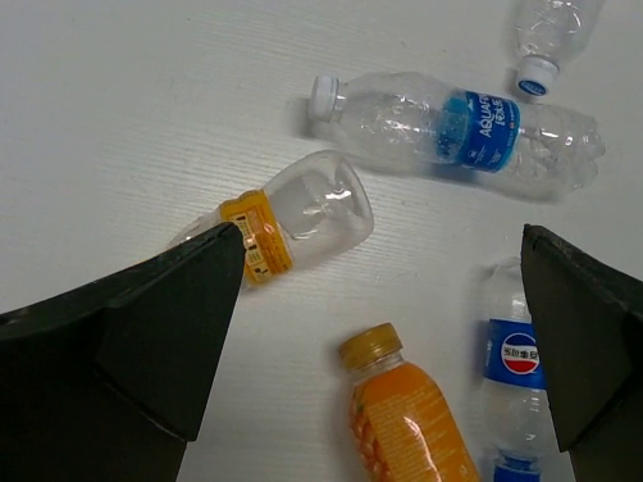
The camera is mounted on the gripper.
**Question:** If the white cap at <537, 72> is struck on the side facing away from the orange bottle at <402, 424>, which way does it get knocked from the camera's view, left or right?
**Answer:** left

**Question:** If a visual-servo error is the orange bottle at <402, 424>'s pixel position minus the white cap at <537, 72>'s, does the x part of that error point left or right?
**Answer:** left

